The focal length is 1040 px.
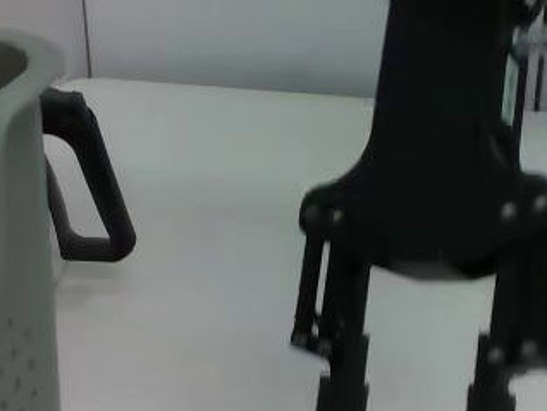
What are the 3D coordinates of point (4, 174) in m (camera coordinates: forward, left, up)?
(0.258, 0.065, 0.008)

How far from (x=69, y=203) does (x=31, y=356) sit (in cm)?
35.4

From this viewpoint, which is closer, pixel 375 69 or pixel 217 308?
pixel 217 308

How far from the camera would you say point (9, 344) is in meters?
0.291

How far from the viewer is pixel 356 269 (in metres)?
0.351

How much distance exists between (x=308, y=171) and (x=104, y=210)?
7.99 inches

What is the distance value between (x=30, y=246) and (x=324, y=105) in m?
0.554

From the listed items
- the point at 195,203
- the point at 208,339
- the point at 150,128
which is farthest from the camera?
the point at 150,128

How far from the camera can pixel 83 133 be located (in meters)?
0.524

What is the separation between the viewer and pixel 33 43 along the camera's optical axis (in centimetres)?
31.3

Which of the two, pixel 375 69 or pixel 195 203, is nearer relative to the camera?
pixel 195 203

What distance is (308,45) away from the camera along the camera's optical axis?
886 mm

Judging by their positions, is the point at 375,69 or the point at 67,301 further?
the point at 375,69

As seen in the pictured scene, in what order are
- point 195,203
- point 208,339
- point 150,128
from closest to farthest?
1. point 208,339
2. point 195,203
3. point 150,128

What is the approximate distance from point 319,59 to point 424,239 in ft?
1.902

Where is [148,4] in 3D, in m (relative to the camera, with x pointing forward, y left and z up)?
(0.892, 0.105, 0.171)

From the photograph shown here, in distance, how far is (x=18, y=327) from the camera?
29.6 cm

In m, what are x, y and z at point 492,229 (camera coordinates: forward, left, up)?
(0.315, -0.066, -0.007)

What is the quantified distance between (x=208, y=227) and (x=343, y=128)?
0.193m

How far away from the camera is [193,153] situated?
2.444 feet

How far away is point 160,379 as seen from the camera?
491mm

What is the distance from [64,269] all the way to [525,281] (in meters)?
0.329

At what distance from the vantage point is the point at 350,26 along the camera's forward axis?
0.873m
